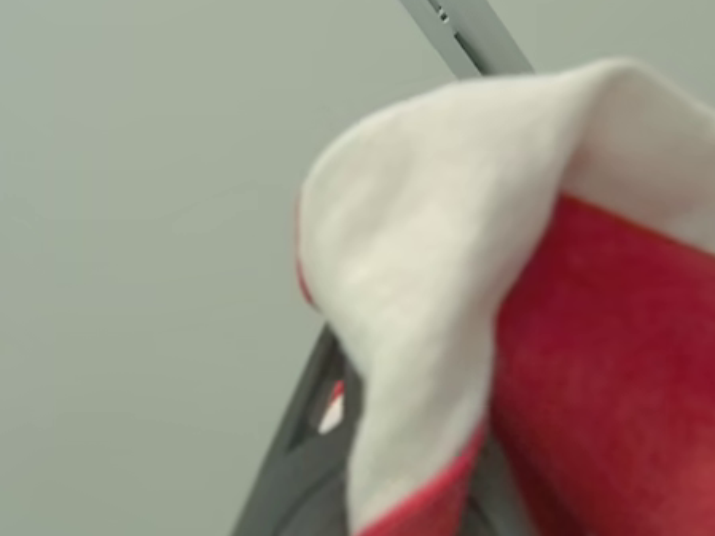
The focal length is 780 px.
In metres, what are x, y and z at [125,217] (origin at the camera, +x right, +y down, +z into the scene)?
(-0.164, -0.036, 0.547)

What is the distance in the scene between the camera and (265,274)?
1.970 ft

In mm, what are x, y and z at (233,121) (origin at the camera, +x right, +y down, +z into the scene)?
(-95, -113, 599)

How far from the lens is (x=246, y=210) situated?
1.960ft

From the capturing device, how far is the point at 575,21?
31.49 inches

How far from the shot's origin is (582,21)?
804 millimetres

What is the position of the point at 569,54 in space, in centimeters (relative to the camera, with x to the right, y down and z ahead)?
(21.7, -21.8, 79.1)

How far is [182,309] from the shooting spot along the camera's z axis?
0.563 m

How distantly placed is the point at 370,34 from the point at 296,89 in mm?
96

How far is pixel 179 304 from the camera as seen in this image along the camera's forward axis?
1.846 feet

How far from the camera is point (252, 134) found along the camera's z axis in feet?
1.991

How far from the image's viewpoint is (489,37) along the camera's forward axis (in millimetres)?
750

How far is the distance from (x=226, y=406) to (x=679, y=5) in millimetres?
681

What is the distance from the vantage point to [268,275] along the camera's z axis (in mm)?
602
